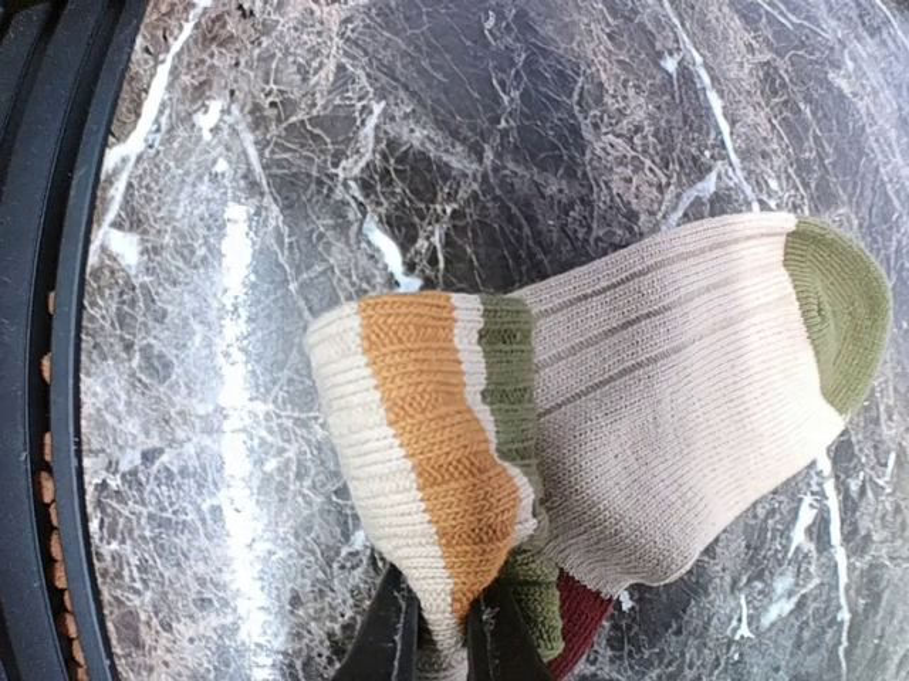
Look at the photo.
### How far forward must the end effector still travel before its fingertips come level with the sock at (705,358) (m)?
0.037 m.

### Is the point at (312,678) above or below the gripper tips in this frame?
Below.

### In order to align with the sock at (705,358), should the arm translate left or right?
Right.

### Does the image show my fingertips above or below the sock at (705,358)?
Below.

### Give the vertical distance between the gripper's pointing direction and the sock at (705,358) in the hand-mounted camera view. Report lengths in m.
Up 0.035 m.

